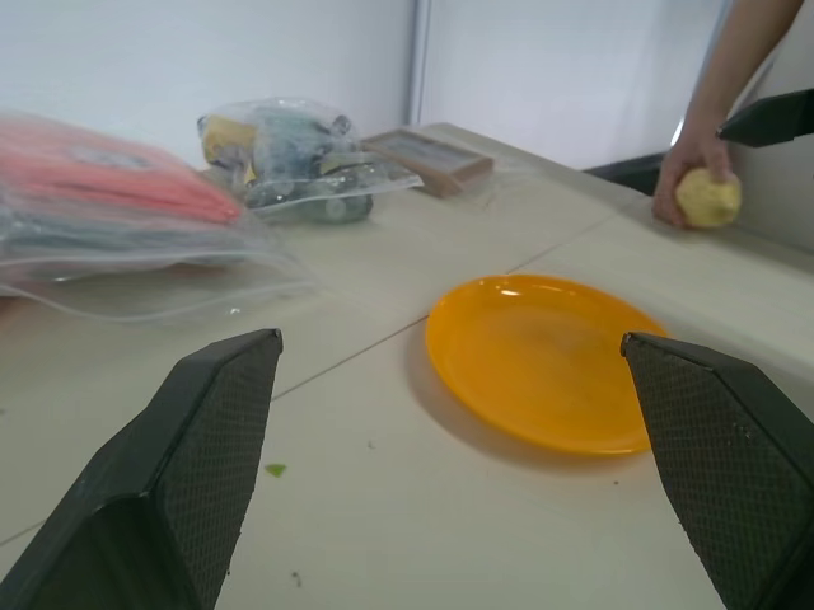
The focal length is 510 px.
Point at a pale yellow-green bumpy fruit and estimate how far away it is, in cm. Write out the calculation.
Pixel: (707, 201)
Edges: (709, 170), (709, 229)
Span in the image = 229 - 170 = 59 px
Physical span: about 6.8 cm
Depth = focal length * physical span / span in the image = 510 * 6.8 / 59 = 58.8 cm
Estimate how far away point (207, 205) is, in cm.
45.0
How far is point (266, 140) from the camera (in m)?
0.537
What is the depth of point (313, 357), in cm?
35.5
